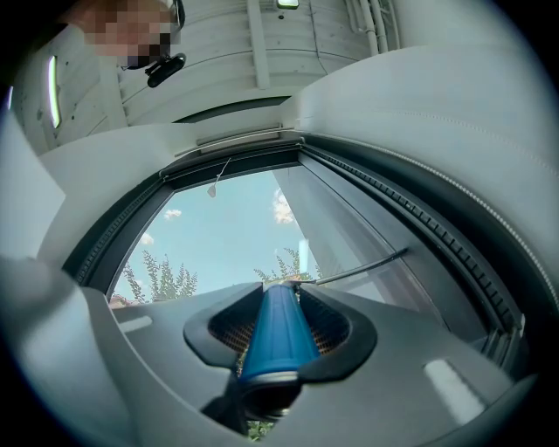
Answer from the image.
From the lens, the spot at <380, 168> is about 23 cm away.
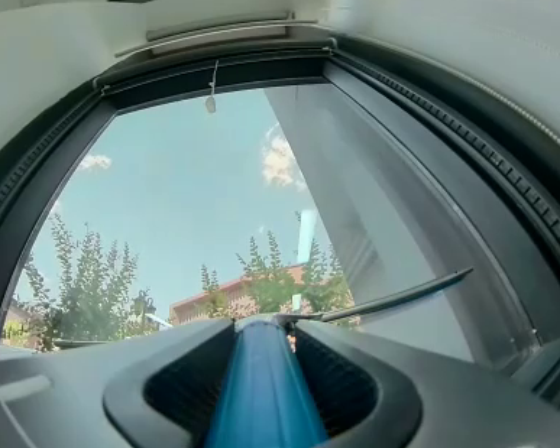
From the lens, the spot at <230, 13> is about 83 cm away.
